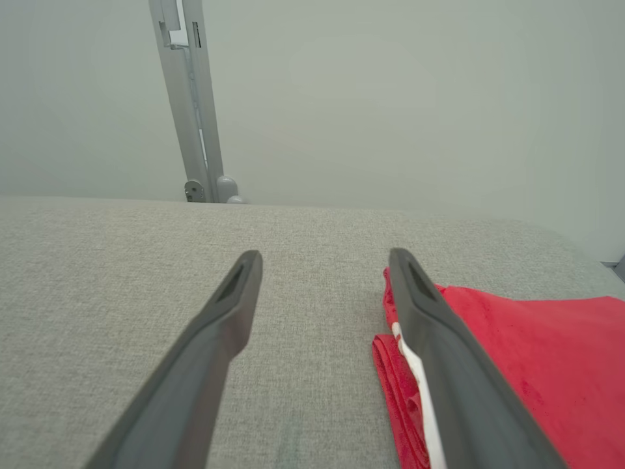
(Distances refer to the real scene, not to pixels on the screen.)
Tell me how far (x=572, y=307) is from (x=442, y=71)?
397mm

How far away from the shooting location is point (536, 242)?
1.028ft

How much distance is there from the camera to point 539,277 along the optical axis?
10.50 inches

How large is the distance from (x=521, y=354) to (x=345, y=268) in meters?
0.126

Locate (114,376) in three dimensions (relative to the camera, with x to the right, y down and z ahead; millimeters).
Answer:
(-107, 77, 171)

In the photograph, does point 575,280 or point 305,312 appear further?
point 575,280

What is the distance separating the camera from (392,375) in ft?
0.582

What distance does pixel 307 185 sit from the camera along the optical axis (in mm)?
592

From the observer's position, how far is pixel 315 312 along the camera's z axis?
214 millimetres

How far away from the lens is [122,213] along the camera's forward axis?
0.969 ft

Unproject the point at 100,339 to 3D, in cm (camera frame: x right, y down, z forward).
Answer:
(-12.5, 6.2, 18.7)

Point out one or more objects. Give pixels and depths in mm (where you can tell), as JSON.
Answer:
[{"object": "garment", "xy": [575, 364]}, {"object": "grey metal post", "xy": [187, 105], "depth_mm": 506}]

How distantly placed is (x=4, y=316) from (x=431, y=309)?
253 millimetres

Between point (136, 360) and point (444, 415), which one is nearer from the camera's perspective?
point (444, 415)

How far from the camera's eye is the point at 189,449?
5.9 centimetres

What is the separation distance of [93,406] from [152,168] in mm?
490

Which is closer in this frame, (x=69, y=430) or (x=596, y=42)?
(x=69, y=430)

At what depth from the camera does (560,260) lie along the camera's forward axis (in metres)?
0.293
